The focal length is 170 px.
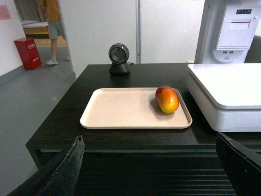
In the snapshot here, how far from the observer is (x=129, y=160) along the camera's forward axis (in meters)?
0.400

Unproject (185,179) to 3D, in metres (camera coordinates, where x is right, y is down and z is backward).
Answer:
(0.134, 0.207, -0.428)

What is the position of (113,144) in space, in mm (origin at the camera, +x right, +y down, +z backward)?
(-51, 102, -388)

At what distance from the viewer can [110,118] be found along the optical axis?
0.470 meters

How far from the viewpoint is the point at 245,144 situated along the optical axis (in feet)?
1.226

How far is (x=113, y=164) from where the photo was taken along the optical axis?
407mm

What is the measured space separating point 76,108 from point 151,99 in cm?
24.4

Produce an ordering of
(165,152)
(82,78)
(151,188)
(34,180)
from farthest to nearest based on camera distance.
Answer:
(82,78), (151,188), (165,152), (34,180)

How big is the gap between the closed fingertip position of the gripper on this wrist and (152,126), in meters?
0.326

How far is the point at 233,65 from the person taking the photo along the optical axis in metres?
0.567

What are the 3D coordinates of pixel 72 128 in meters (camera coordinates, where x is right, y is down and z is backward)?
(-0.167, 0.072, -0.441)

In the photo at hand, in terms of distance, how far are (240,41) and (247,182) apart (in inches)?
26.12

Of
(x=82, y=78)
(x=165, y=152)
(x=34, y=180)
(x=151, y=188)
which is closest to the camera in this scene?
(x=34, y=180)

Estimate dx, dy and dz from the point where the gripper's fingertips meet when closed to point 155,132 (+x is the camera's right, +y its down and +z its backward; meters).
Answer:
(0.043, 0.056, -0.316)

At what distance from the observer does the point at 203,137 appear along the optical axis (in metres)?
0.395

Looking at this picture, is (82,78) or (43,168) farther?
(82,78)

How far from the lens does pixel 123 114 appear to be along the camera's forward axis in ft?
1.595

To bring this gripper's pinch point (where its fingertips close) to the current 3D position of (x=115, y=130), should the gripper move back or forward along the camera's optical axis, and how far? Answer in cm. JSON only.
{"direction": "forward", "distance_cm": 32.7}

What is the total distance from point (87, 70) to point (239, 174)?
80.4 cm

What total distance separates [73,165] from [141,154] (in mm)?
338

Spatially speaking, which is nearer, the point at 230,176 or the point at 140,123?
the point at 230,176

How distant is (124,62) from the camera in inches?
28.96

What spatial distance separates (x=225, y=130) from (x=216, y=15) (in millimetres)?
423

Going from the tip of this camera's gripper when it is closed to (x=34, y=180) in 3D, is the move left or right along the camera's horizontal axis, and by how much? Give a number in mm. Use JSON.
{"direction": "left", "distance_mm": 50}

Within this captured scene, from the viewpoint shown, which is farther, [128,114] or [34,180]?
[128,114]

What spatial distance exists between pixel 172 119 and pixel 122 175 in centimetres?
19.9

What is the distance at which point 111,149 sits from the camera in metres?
0.389
